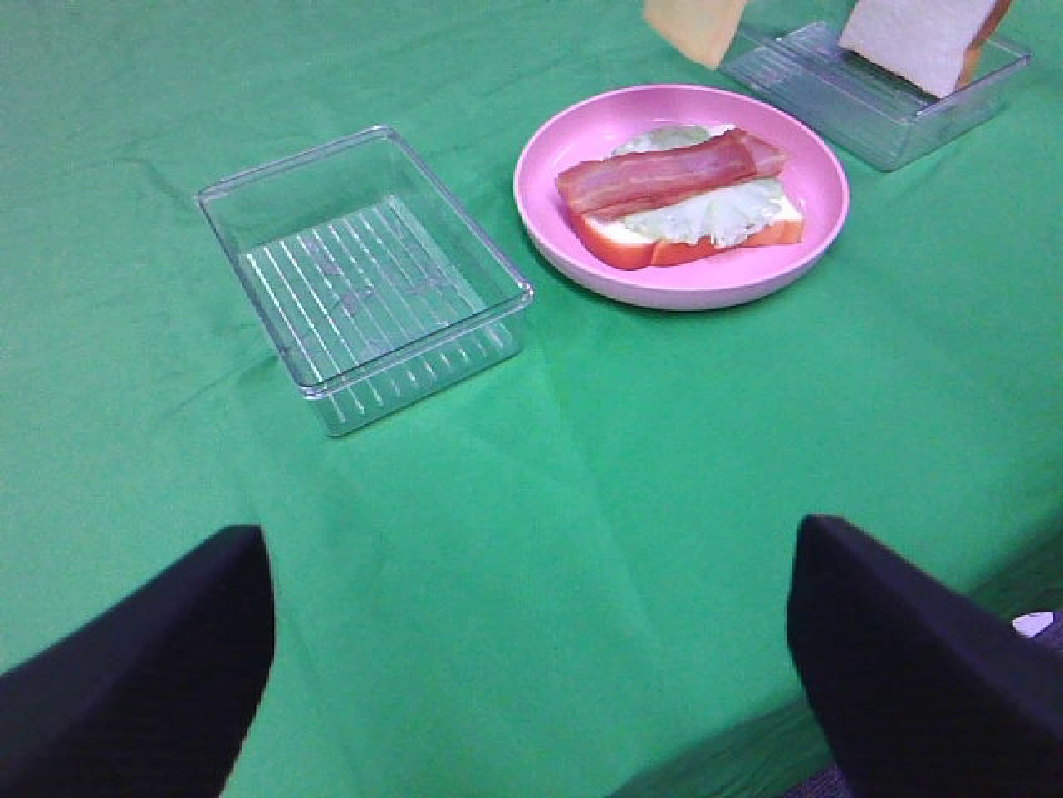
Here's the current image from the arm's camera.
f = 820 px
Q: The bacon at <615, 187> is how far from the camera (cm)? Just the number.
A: 51.7
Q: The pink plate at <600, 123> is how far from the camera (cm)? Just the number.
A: 58.8
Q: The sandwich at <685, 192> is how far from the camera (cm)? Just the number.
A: 51.8
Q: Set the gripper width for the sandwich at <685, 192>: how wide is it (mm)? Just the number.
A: 138
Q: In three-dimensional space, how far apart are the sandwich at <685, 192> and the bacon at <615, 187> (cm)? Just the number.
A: 4.4
